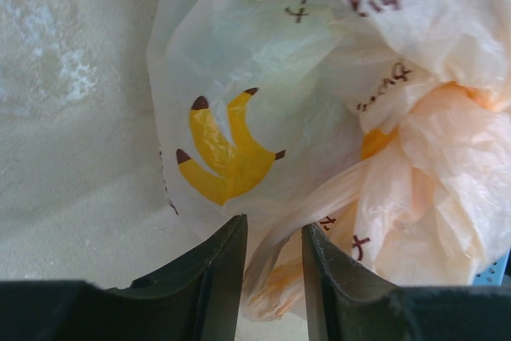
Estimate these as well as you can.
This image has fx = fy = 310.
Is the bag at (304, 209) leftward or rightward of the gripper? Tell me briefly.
Should be right.

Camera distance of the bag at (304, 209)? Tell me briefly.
Roughly 13.4 cm from the viewpoint.

